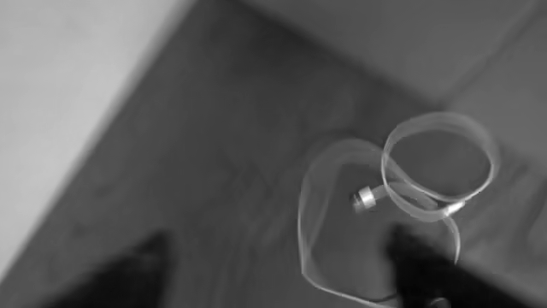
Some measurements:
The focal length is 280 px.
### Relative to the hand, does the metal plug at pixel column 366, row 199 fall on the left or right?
right

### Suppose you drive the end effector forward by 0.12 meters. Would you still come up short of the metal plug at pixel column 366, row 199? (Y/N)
Y

